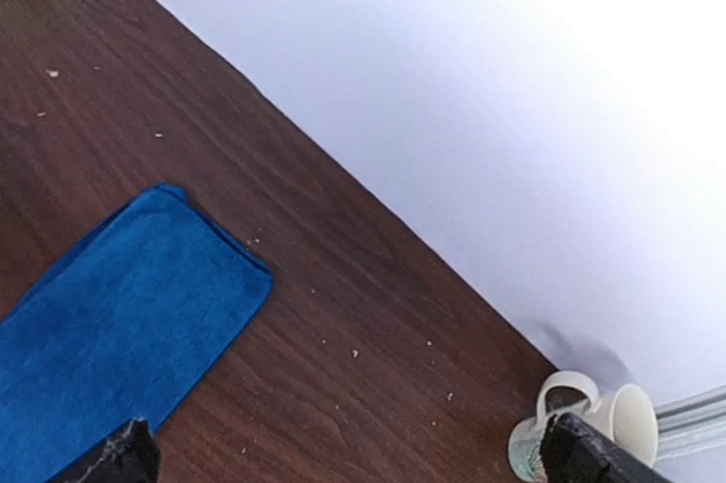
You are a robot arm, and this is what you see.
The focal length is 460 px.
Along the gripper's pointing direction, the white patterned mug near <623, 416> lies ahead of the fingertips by 18.5 cm.
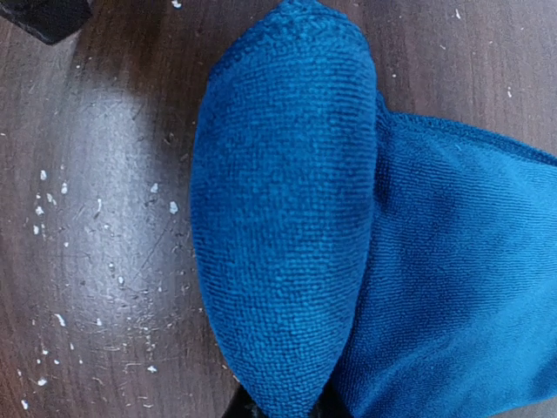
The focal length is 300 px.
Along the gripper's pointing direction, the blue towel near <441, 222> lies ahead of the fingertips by 3.0 cm.
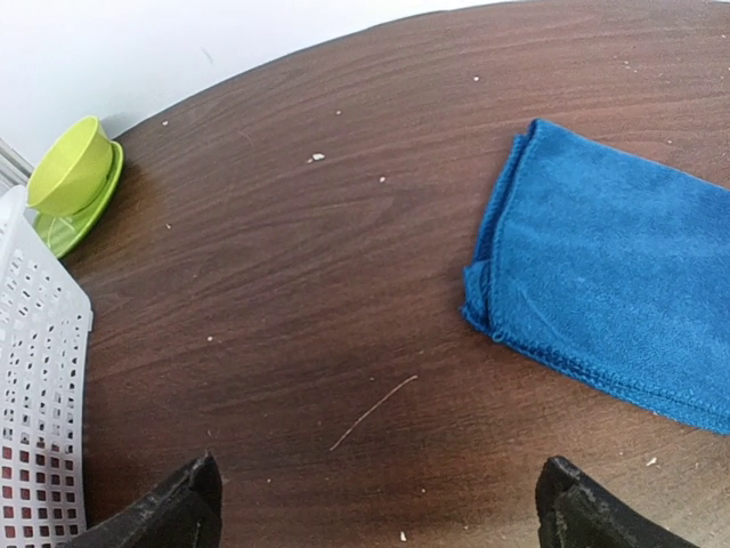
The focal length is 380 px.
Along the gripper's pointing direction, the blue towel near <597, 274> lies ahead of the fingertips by 10.1 cm.
